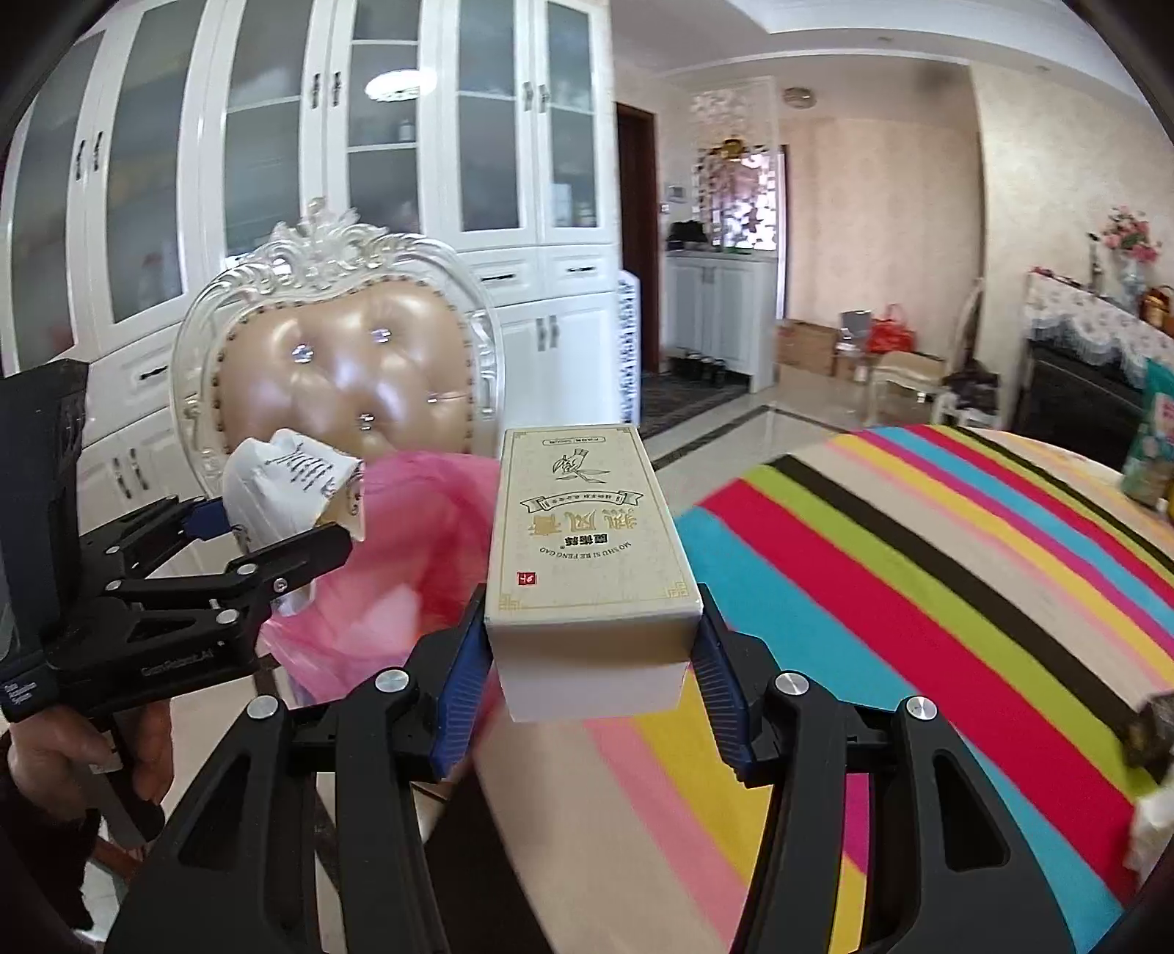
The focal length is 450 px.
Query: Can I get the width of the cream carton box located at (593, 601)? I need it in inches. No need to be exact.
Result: I'd say 2 in.
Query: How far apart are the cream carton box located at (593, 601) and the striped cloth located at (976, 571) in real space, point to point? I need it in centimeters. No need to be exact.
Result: Roughly 37 cm.
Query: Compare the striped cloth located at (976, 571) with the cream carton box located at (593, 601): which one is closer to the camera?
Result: Looks like the cream carton box.
